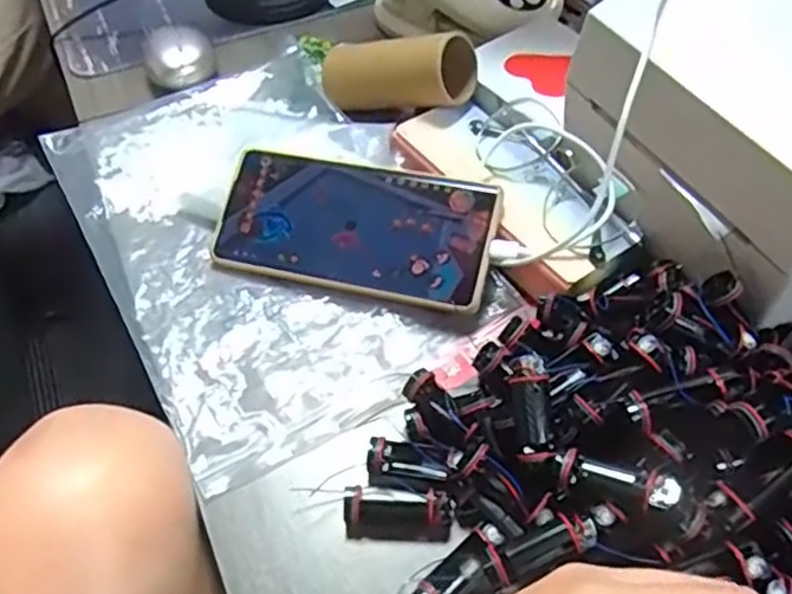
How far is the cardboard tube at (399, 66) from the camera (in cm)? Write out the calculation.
Opposite edges: (321, 76), (478, 67)
True size ≈ 10.1 cm
Apparent size = √((478 − 321)² + (76 − 67)²) = 157 px
Focal length ≈ 750 px
Distance = focal length × true size / apparent size = 750 × 10.1 / 157 = 48.2 cm
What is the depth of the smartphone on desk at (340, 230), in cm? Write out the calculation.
Opposite edges: (224, 202), (488, 254)
True size ≈ 15.5 cm
Apparent size = √((488 − 224)² + (254 − 202)²) = 269 px
Distance = focal length × true size / apparent size = 750 × 15.5 / 269 = 43.2 cm
